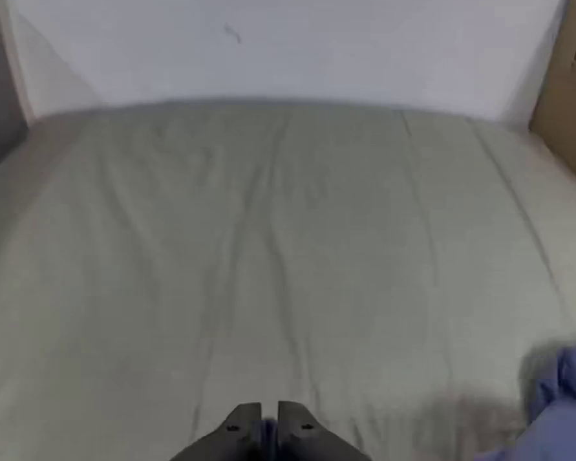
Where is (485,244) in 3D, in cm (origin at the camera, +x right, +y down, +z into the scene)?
(31.7, 1.8, 53.9)

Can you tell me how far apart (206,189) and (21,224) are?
32.3 centimetres

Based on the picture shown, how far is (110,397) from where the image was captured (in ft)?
1.04

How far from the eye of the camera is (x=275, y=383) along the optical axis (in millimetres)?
349

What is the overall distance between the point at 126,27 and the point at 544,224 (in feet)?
3.34

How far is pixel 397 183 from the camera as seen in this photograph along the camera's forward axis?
0.65 metres

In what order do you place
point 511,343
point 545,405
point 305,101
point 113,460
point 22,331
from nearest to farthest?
point 113,460 < point 545,405 < point 22,331 < point 511,343 < point 305,101

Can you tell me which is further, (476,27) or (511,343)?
(476,27)

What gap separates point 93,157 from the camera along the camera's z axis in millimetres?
667

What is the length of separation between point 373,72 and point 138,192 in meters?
0.68

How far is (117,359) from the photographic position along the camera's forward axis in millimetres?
351

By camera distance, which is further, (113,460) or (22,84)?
(22,84)

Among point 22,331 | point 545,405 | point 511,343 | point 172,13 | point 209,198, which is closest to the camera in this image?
point 545,405

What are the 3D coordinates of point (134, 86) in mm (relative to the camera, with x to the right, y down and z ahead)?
(-394, -384, 865)

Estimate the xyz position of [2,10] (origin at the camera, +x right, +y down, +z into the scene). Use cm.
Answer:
(-71.5, -58.7, 64.5)

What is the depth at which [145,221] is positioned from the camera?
1.722 feet

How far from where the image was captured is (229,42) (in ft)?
2.71

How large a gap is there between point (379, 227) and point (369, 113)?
457 millimetres

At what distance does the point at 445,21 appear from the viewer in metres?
0.81

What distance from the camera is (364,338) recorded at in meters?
0.40

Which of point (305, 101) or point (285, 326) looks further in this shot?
point (305, 101)

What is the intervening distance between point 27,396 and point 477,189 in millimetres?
790

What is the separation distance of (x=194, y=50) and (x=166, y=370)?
770mm
